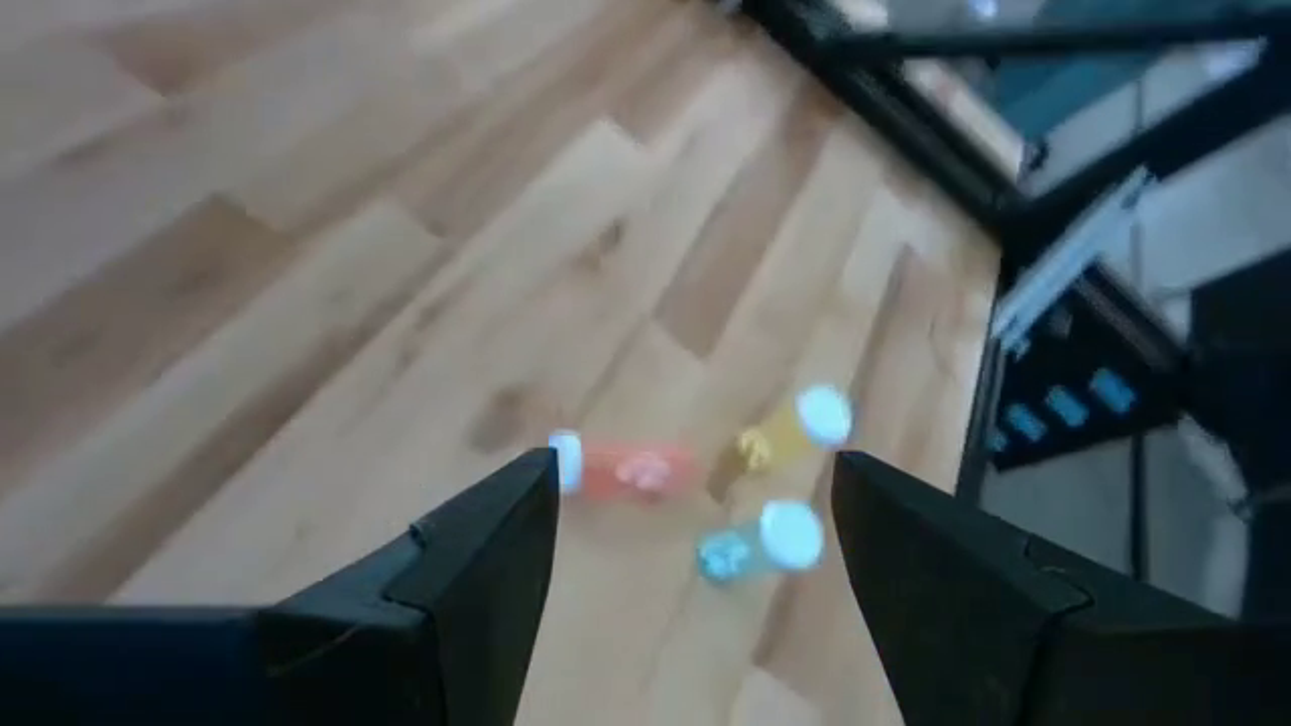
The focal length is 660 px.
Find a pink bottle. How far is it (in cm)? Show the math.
Location: (608, 470)
Edge pixels: (615, 497), (623, 447)
Apparent size = √((623 - 615)² + (497 - 447)²) = 51 px
True size ≈ 2.4 cm
Distance = focal length × true size / apparent size = 660 × 2.4 / 51 = 31.1 cm
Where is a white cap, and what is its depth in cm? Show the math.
Location: (791, 531)
Edge pixels: (791, 501), (791, 569)
Apparent size = 569 - 501 = 68 px
True size ≈ 2.7 cm
Distance = focal length × true size / apparent size = 660 × 2.7 / 68 = 26.2 cm
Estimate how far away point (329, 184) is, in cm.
29.6
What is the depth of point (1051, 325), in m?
0.583
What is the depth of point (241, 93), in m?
0.293
